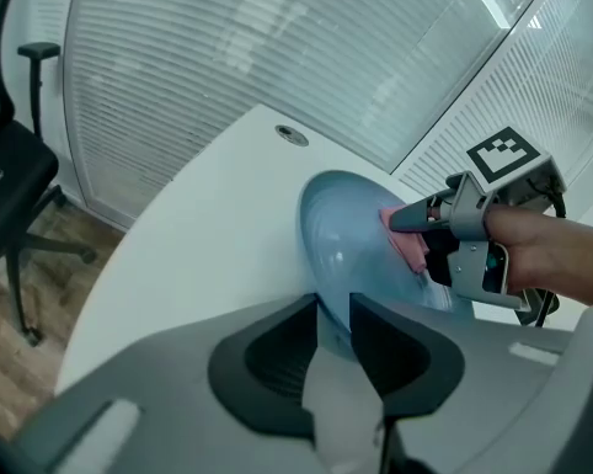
more remote of the point at (401,75) and the point at (443,198) = point at (401,75)
depth offset the point at (336,143) relative to the point at (172,307) (cm) = 32.3
the point at (471,158) z-depth (cm) = 11.1
farther target (the point at (238,184), the point at (209,230)) = point at (238,184)
Distance (the point at (336,143), the point at (471,158)) (cm) = 36.1
